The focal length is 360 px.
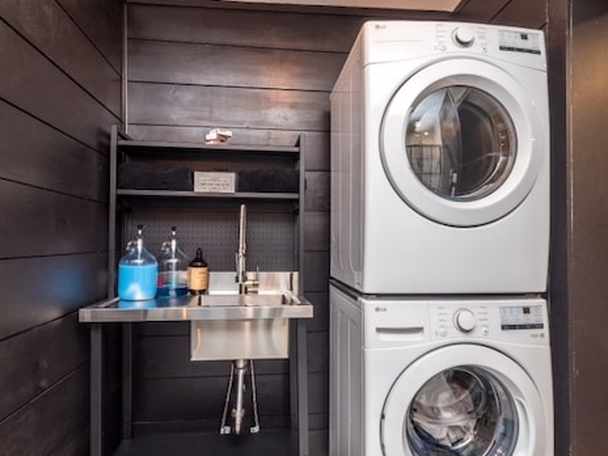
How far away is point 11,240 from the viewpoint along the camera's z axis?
34.9 inches

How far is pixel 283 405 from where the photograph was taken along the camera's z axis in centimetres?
179

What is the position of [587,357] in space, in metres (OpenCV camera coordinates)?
(0.87, 0.40, 1.13)

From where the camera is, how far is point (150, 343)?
1709 millimetres

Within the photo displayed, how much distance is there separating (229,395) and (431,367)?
3.48ft

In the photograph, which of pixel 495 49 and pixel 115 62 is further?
pixel 115 62

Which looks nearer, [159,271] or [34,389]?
[34,389]

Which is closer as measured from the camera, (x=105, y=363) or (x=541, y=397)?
(x=541, y=397)

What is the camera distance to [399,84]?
3.73 ft

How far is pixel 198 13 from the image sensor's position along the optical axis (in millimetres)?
1793

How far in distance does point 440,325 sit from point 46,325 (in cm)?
118

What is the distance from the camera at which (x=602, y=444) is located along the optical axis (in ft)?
3.70

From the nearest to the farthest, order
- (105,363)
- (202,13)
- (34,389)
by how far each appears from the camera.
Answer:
(34,389) < (105,363) < (202,13)

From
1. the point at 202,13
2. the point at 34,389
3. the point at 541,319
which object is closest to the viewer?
the point at 34,389

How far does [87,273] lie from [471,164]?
1437mm

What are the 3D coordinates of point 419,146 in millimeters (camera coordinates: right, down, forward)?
(387, -273, 1224)

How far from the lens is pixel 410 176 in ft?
3.68

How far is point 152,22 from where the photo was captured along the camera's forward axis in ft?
5.78

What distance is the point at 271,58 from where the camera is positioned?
6.03 ft

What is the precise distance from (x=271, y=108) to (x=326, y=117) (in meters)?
0.29

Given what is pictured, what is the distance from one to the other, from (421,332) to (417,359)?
8 centimetres

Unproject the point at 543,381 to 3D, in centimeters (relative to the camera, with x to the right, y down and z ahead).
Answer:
(74, 48, 113)

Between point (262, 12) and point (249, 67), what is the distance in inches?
11.4
